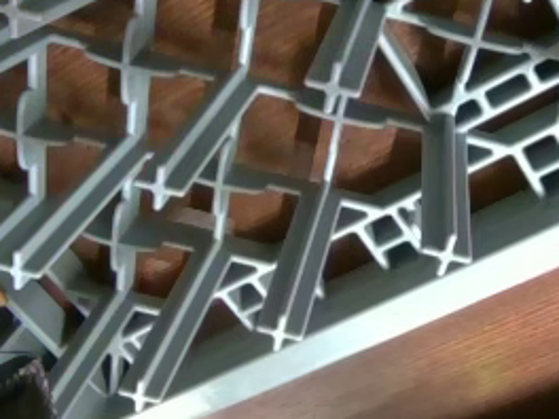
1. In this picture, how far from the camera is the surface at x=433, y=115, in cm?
Around 23.3cm.
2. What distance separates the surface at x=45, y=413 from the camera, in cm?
Around 10.2cm.
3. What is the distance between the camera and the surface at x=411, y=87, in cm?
Around 22.9cm.
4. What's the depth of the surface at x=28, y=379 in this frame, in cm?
Around 9.7cm.
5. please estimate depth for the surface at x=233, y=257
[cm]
Around 28.0cm.
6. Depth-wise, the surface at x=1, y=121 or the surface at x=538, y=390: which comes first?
The surface at x=1, y=121.
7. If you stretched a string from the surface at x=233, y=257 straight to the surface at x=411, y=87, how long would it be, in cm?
Around 10.0cm.
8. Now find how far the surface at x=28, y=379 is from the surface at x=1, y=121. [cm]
Around 19.2cm.
